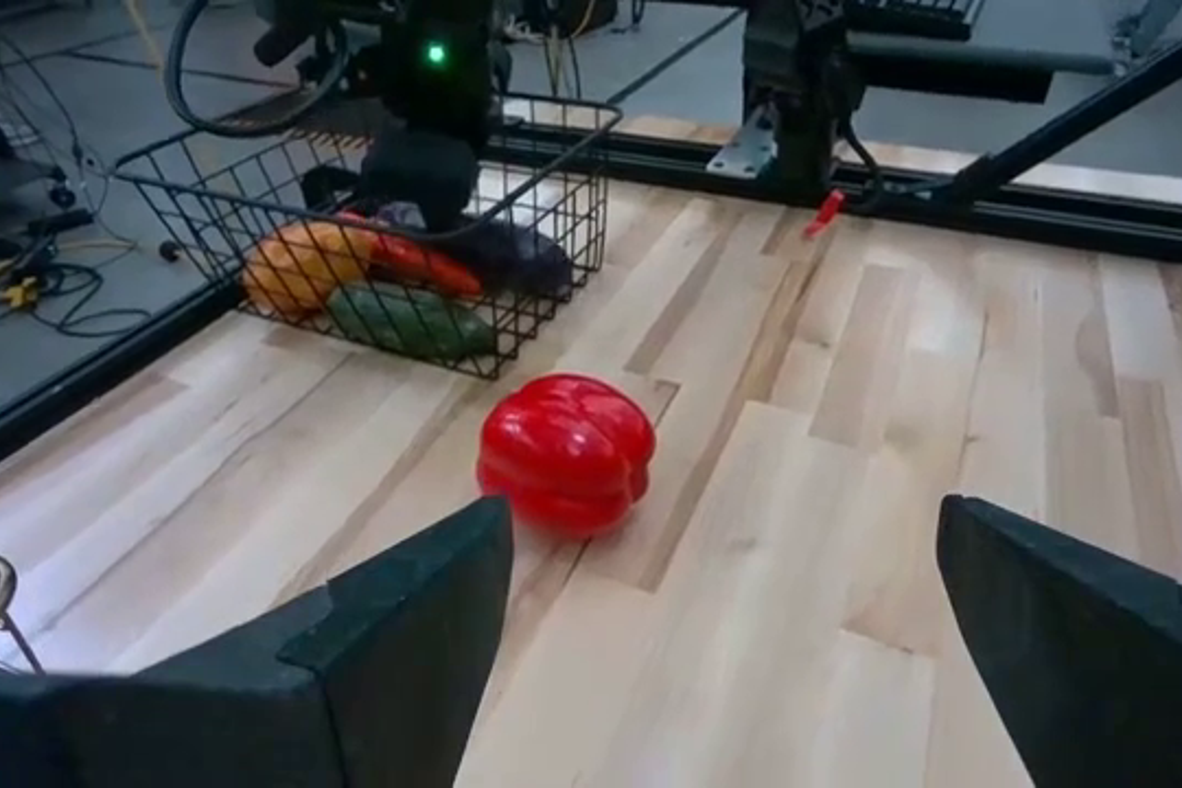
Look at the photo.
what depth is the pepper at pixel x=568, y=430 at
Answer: about 0.338m
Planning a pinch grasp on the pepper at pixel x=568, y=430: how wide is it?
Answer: about 0.084m
